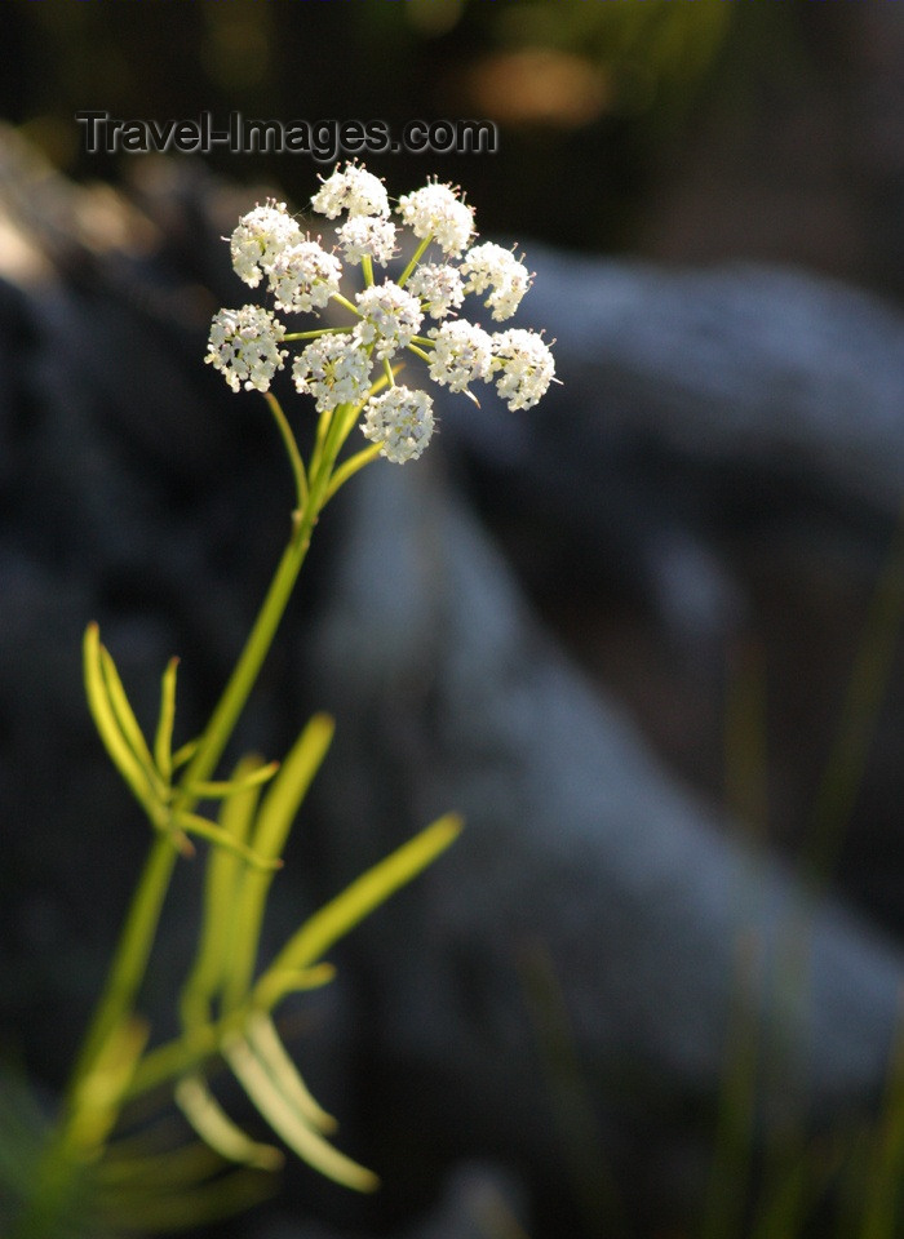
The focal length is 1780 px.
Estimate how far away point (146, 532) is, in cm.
38.3
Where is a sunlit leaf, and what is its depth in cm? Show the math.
Location: (355, 904)
Edge pixels: (255, 994), (456, 816)
Apparent size = √((456 − 255)² + (994 − 816)²) = 268 px
True size ≈ 4.2 cm
Depth = focal length × true size / apparent size = 1780 × 4.2 / 268 = 27.9 cm
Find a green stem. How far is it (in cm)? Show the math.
Location: (127, 958)
Edge pixels: (70, 1115), (171, 839)
Apparent size = √((171 − 70)² + (1115 − 839)²) = 294 px
True size ≈ 4.3 cm
Depth = focal length × true size / apparent size = 1780 × 4.3 / 294 = 26.0 cm
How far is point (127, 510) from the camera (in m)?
0.382
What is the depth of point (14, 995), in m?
0.384
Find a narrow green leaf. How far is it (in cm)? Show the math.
Location: (273, 846)
Edge pixels: (226, 1008), (317, 714)
Apparent size = √((317 − 226)² + (1008 − 714)²) = 308 px
True size ≈ 4.9 cm
Depth = focal length × true size / apparent size = 1780 × 4.9 / 308 = 28.3 cm
